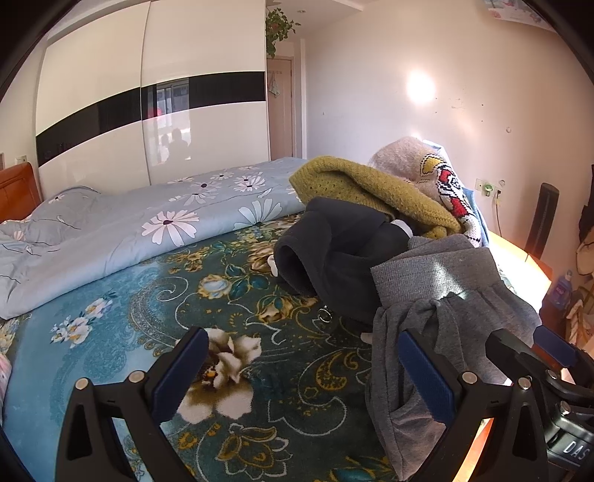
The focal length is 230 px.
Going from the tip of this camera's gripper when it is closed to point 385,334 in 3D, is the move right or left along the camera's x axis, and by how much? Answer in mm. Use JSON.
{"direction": "right", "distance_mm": 63}

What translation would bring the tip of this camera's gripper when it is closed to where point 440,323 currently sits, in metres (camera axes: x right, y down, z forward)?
(0.101, 0.010, 0.007)

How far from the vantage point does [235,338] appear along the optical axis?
32.3 centimetres

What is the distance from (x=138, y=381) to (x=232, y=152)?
185.9cm

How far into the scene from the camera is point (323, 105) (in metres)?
2.433

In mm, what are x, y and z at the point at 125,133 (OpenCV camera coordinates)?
(-1288, -949, 1107)

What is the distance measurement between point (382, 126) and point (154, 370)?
2.378 meters

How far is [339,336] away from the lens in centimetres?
31.8

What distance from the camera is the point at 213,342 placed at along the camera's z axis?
0.316m

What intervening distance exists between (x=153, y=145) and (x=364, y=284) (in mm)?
1805

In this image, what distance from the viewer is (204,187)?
97.8 centimetres

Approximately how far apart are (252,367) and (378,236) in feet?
0.768

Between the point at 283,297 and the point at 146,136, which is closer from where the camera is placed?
the point at 283,297

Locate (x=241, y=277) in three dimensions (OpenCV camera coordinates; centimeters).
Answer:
(-11.9, 3.1, 45.4)

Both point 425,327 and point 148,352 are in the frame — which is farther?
point 148,352

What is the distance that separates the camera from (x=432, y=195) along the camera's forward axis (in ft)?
0.833

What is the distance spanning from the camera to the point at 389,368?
0.138 m

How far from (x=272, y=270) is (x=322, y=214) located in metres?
0.237

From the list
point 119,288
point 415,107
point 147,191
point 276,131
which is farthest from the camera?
point 276,131

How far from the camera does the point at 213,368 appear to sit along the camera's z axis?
274 millimetres

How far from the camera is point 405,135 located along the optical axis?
1643 mm

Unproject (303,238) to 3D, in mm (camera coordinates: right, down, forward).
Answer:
(3, -20, 196)

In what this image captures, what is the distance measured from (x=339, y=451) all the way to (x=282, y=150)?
11.800 ft

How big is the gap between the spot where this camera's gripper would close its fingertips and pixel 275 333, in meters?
0.215

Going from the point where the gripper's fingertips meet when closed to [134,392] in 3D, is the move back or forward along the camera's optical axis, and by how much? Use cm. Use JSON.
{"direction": "back", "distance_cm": 7.9}

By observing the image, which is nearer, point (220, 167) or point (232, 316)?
point (232, 316)

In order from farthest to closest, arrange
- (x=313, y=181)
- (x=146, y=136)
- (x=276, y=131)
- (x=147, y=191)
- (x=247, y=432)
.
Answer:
1. (x=276, y=131)
2. (x=146, y=136)
3. (x=147, y=191)
4. (x=313, y=181)
5. (x=247, y=432)
